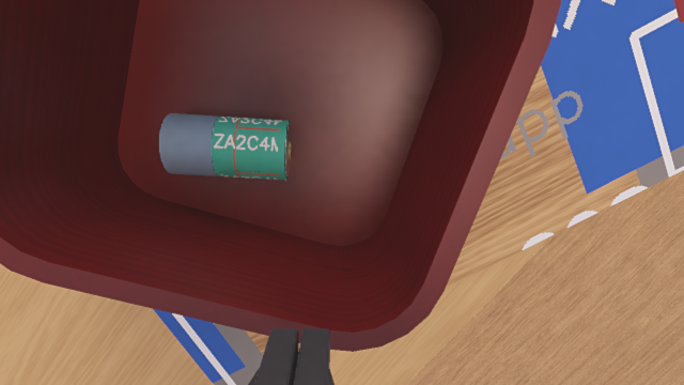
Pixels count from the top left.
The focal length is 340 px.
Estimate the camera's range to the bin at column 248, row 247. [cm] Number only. 14
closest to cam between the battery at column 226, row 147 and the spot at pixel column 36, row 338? battery at column 226, row 147
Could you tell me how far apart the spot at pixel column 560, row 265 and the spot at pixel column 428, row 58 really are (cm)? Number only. 93
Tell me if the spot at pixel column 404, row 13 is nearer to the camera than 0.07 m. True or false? False.
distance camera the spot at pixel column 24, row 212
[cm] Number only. 11
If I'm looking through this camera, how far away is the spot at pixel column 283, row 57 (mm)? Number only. 151
